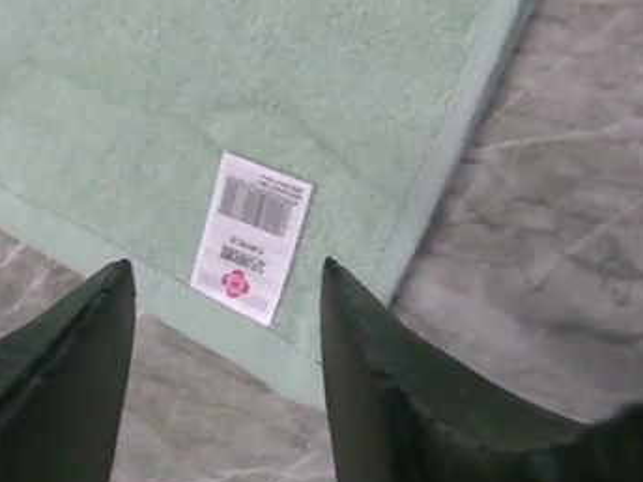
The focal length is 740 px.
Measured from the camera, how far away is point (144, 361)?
0.852 ft

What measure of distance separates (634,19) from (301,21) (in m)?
0.09

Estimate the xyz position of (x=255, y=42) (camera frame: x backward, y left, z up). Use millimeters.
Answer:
(-216, 20, 60)

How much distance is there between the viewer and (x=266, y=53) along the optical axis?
216 millimetres

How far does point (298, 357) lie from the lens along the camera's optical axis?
0.24 m

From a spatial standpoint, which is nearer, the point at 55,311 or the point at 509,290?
the point at 55,311

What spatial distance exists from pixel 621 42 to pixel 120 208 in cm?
15.9

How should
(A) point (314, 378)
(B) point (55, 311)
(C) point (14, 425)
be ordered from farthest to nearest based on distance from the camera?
(A) point (314, 378) > (B) point (55, 311) > (C) point (14, 425)

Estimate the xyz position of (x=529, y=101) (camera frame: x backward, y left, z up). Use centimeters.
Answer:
(-20.2, -5.6, 3.8)

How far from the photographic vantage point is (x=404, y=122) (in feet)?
0.70

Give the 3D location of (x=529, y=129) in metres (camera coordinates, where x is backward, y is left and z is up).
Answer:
(-0.204, -0.056, 0.030)

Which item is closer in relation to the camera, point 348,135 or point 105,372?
point 105,372

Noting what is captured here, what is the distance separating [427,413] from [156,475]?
21.5 centimetres

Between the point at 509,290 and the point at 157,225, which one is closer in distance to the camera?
the point at 509,290

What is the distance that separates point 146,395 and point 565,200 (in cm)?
15.5

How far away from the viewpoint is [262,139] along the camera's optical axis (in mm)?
221

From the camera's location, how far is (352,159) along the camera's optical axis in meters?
0.22

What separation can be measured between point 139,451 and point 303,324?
0.284 feet

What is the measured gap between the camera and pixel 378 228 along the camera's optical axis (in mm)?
222

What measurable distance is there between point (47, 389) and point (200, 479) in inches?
7.51

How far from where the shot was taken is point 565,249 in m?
0.21

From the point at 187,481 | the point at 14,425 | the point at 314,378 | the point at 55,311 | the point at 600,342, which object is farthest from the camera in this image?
the point at 187,481

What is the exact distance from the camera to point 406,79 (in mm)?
209
